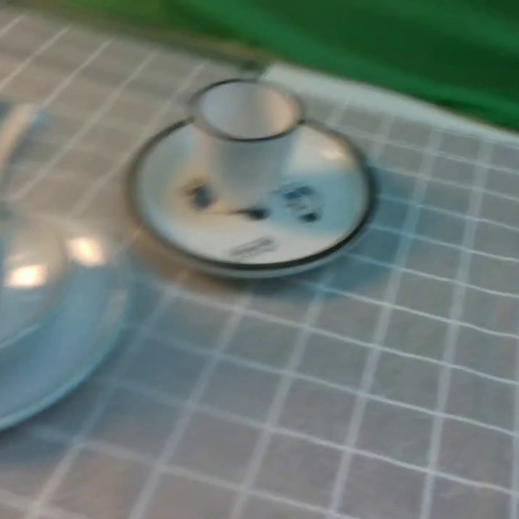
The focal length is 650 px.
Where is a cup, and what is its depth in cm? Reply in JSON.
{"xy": [245, 112], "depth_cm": 48.0}
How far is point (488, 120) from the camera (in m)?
0.64
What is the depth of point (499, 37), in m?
0.60
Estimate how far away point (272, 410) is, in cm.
39.2
